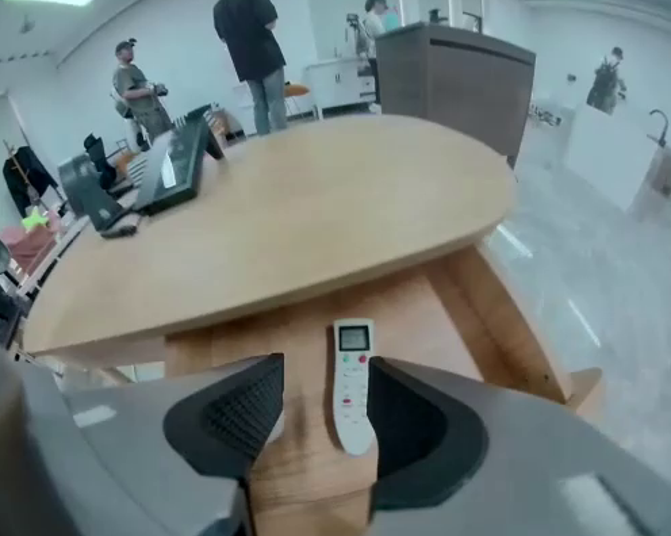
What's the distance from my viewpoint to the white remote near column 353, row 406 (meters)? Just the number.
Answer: 0.175
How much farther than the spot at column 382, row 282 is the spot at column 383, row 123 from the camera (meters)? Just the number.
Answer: 0.121
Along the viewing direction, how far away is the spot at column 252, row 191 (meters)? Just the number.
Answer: 0.248
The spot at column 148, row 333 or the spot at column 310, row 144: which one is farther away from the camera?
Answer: spot at column 310, row 144
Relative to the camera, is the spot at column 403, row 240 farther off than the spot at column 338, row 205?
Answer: No.
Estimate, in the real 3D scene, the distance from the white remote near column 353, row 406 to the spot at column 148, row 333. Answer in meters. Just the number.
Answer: 0.199
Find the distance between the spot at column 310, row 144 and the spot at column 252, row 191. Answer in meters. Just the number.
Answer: 0.173
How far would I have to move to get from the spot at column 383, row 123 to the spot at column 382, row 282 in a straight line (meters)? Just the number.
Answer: 0.356
